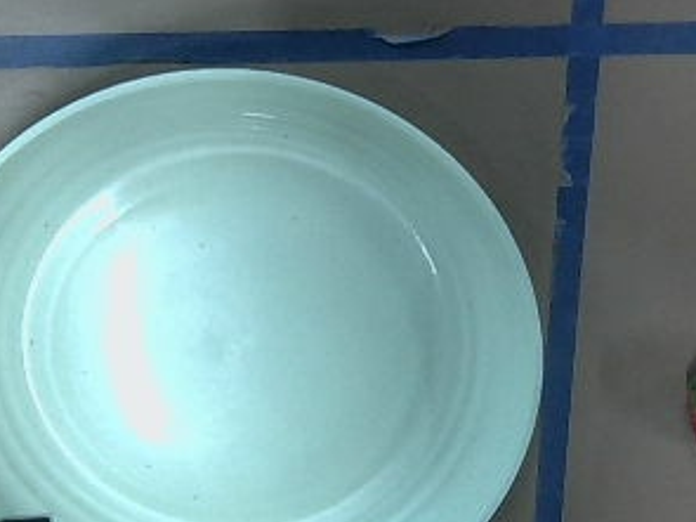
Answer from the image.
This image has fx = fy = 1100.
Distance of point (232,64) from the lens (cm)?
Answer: 33.2 centimeters
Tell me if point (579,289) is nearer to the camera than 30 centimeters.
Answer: nope
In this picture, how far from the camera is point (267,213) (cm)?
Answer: 34.4 centimeters
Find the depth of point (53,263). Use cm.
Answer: 34.3 centimeters
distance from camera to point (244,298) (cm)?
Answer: 35.4 centimeters
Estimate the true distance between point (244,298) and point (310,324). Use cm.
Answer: 2.3 centimeters
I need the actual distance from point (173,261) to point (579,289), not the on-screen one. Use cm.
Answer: 13.3 centimeters
